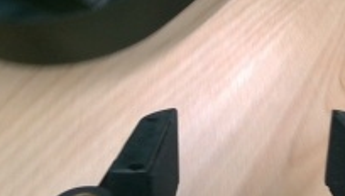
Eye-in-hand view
Question: Need depth of the tray wall located at (69,34) from the camera.
[1] 30 cm
[2] 17 cm
[3] 10 cm
Answer: [2]

Question: Need depth of point (63,78) from the camera.
[1] 19 cm
[2] 42 cm
[3] 28 cm
Answer: [1]

Question: Need depth of point (75,78) from the camera.
[1] 12 cm
[2] 18 cm
Answer: [2]

